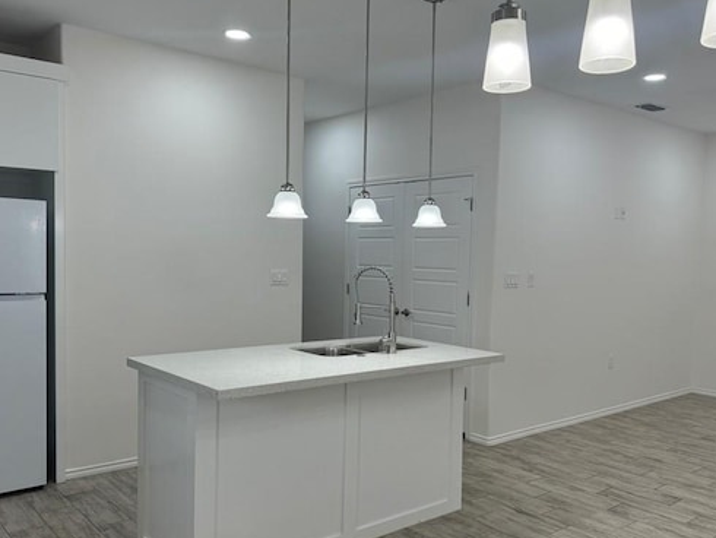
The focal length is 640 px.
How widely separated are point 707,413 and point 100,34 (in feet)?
19.7

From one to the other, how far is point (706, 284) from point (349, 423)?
17.6 feet

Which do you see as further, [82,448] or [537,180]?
[537,180]

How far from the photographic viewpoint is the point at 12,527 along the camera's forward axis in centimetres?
326

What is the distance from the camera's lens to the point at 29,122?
147 inches

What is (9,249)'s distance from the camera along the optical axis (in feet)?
11.9

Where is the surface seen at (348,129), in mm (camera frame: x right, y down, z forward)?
(-90, -1356, 6263)

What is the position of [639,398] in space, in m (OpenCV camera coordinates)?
(2.76, 1.27, 6.16)

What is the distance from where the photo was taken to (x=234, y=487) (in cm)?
268

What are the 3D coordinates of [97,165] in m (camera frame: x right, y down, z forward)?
(-1.61, -0.63, 4.01)

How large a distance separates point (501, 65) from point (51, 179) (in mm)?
3106

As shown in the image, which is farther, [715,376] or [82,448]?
[715,376]

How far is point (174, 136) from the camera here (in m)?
4.32

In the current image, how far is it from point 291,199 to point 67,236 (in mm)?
1617

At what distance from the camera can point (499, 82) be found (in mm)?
1747

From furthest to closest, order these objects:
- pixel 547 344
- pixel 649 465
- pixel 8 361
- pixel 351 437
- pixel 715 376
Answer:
1. pixel 715 376
2. pixel 547 344
3. pixel 649 465
4. pixel 8 361
5. pixel 351 437

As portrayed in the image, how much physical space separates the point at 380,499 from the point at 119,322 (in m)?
2.05

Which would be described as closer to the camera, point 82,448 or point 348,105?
point 82,448

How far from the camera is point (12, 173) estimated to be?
13.7ft

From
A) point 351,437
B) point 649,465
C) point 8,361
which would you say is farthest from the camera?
point 649,465

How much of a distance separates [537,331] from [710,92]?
2333mm

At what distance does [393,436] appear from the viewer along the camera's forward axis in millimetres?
3230

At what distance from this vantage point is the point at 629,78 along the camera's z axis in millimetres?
4682
